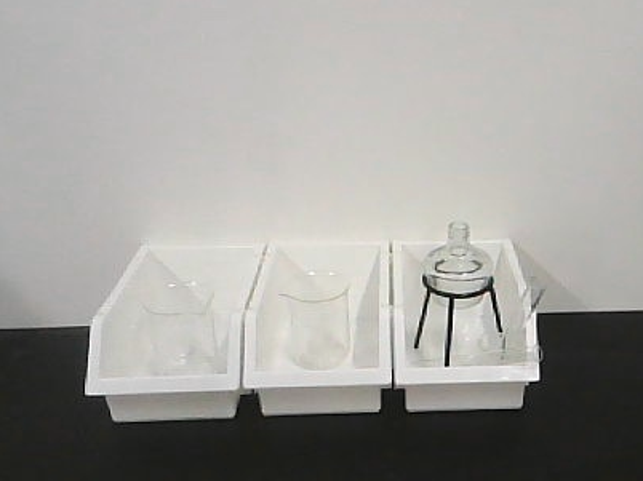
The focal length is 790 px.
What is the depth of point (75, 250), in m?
1.004
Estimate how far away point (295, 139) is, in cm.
95.1
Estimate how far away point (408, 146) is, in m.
0.965
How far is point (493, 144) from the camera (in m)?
0.970
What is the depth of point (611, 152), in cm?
98.0
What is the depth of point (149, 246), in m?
0.995
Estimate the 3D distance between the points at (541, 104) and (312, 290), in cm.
37.0
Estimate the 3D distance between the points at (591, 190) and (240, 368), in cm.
48.1
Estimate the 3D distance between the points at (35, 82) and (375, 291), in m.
0.474
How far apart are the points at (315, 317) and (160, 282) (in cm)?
20.1
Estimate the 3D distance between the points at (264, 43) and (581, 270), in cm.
49.0
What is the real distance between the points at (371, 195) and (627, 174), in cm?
32.3
